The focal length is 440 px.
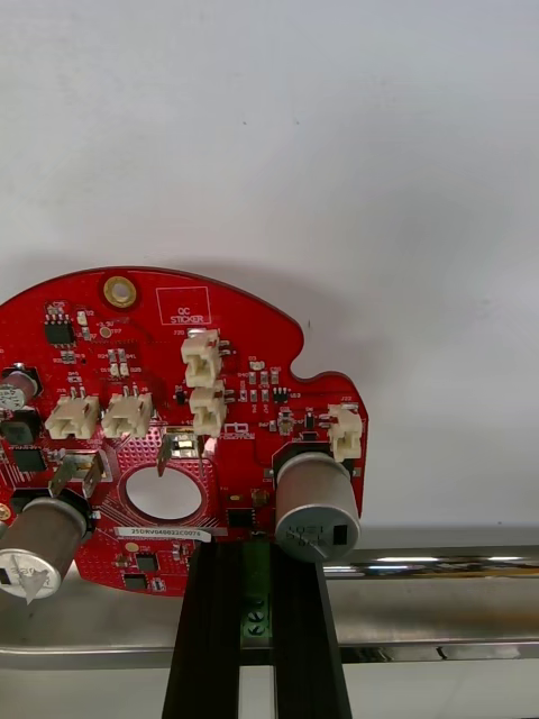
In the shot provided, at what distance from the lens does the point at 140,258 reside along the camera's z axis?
0.353 feet

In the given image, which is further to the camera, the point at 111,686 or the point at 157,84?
the point at 111,686

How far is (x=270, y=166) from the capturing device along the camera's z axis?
10.0 centimetres

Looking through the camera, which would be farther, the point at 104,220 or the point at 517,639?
the point at 517,639

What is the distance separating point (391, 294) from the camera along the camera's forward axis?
117mm

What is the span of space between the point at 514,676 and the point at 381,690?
7.2 cm

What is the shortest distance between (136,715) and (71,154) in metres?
0.25

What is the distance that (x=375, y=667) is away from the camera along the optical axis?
0.692ft

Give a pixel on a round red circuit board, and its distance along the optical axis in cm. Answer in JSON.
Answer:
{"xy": [170, 382], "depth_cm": 9.6}

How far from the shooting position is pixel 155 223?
10.4 cm

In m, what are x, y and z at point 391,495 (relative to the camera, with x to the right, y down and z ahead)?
(0.046, 0.051, 0.152)

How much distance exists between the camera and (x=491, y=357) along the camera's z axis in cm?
12.9

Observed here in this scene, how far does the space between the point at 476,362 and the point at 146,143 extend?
0.350 ft

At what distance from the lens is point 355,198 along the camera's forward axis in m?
0.10

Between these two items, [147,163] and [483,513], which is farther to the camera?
[483,513]

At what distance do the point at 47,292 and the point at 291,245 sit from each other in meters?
0.06

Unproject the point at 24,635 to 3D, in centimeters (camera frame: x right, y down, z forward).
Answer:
(-7.3, 8.9, 13.5)

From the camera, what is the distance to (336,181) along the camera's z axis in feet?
0.34
